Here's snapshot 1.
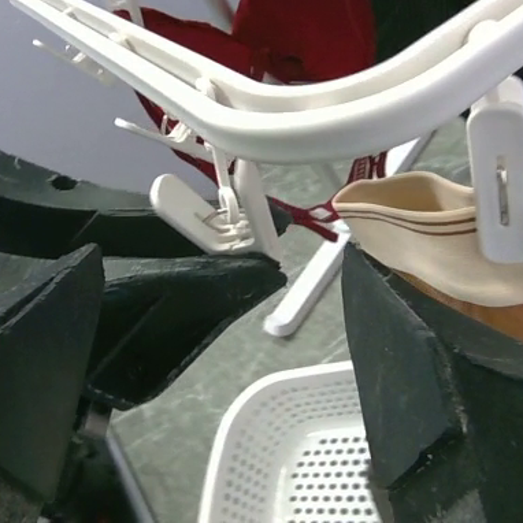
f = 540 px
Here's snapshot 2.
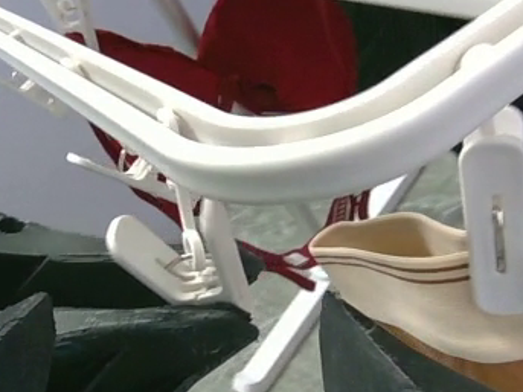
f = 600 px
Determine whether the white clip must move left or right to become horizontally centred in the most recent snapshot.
left
